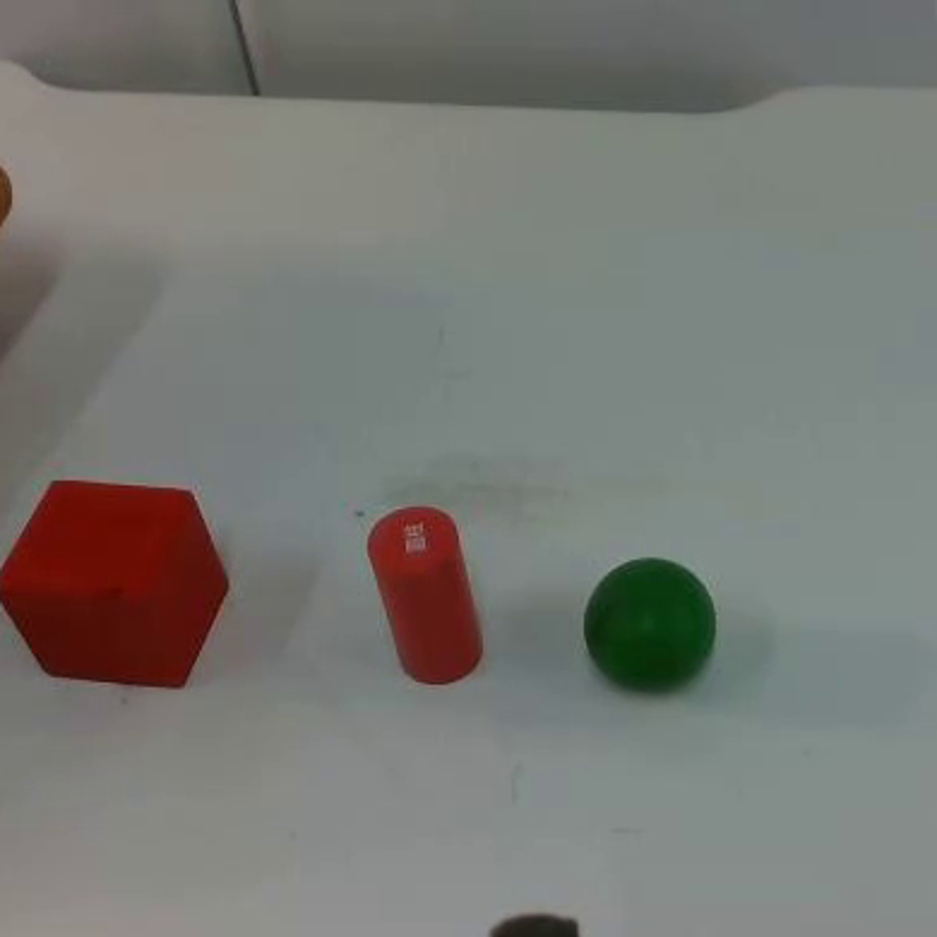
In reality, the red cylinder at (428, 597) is 28 mm wide.
